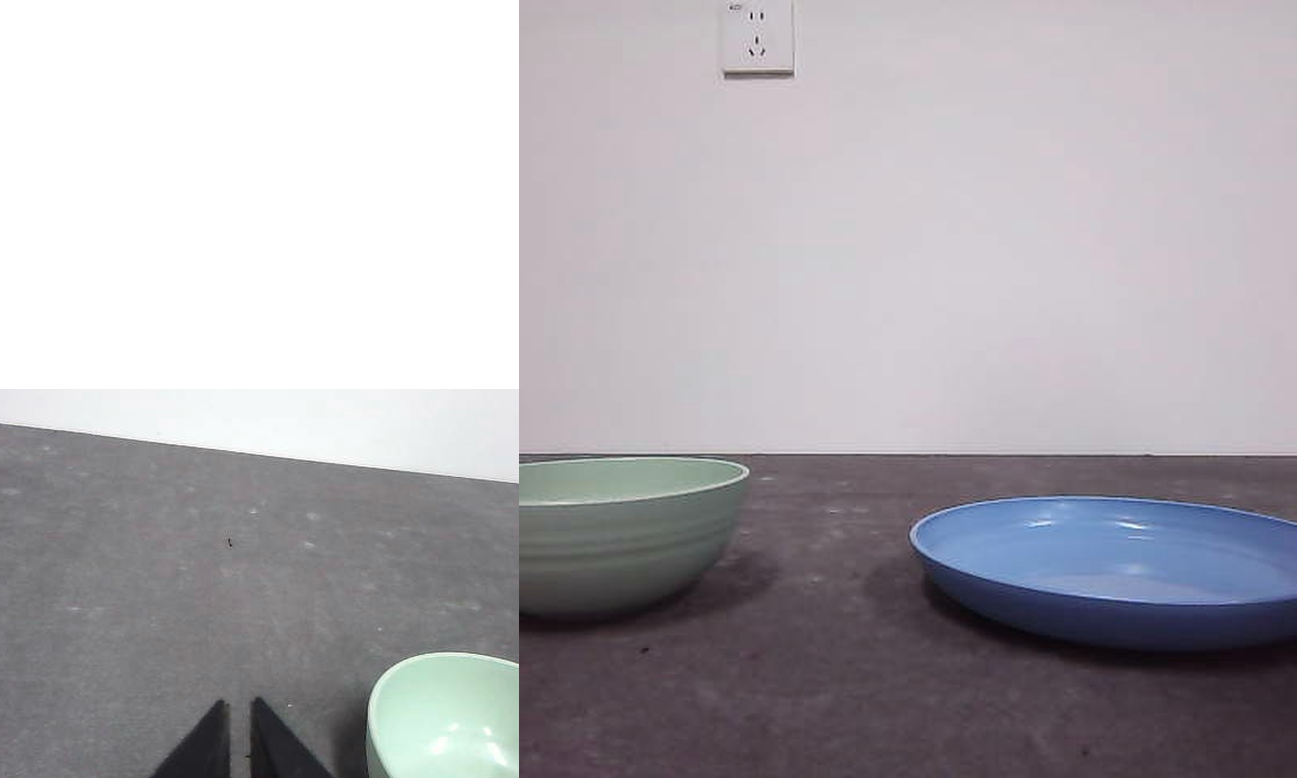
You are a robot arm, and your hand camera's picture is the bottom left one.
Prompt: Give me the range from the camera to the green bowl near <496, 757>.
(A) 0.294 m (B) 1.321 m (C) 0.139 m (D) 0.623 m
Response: (A)

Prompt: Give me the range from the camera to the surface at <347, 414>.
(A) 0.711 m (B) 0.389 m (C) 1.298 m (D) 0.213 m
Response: (A)

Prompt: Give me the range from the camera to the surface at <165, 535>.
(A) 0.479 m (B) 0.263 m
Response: (A)

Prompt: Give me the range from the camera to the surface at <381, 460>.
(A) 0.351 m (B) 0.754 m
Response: (B)

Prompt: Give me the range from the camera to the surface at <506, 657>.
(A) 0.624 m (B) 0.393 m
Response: (B)

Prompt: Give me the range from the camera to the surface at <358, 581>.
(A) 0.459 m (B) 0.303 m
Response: (A)

